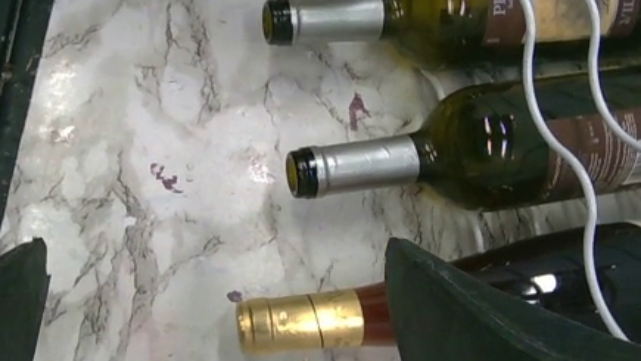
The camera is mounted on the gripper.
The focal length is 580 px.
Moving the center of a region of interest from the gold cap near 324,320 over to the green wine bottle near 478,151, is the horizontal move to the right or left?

Right

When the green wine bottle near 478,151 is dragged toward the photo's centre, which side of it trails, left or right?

Right

